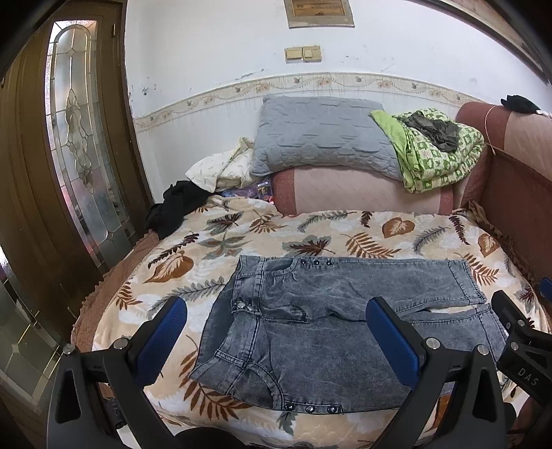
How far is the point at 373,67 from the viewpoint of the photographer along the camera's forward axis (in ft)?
2.293

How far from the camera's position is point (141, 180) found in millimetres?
1126

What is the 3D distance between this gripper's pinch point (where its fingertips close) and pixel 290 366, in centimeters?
24.7

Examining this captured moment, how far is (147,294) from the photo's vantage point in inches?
19.28

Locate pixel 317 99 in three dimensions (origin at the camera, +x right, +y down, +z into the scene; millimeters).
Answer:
(188, -617, 790)

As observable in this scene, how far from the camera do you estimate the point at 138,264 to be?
0.608m

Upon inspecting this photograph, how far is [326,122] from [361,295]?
26.04 inches

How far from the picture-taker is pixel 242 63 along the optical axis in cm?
80.4

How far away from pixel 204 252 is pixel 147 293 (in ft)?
0.719

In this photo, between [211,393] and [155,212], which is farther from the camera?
[155,212]

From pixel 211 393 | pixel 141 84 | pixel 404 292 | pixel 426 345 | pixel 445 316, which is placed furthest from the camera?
pixel 141 84

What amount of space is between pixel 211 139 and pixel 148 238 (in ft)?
2.144

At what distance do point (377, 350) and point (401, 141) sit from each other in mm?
700

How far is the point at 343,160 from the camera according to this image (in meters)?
0.730

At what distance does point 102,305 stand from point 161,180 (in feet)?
3.459

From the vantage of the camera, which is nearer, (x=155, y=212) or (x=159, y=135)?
(x=155, y=212)

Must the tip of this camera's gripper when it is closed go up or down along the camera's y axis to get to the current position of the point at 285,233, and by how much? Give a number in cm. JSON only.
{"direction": "up", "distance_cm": 4.8}

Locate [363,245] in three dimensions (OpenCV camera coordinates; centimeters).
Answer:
(26.7, 2.4, 60.1)

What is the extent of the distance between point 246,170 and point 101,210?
833mm

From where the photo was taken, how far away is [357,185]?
0.761 meters

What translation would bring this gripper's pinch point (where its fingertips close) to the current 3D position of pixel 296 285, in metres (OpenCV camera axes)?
(0.050, 0.076, 0.352)

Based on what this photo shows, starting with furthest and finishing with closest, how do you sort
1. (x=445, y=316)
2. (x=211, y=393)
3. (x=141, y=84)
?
(x=141, y=84), (x=445, y=316), (x=211, y=393)

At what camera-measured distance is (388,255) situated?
1.780 feet

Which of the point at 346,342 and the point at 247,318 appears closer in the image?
the point at 346,342

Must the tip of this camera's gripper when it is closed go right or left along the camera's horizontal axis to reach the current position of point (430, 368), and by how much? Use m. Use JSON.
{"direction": "right", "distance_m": 0.056}

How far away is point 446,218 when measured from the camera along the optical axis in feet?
2.202

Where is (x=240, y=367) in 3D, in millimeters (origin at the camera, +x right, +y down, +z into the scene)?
(-58, 218, 304)
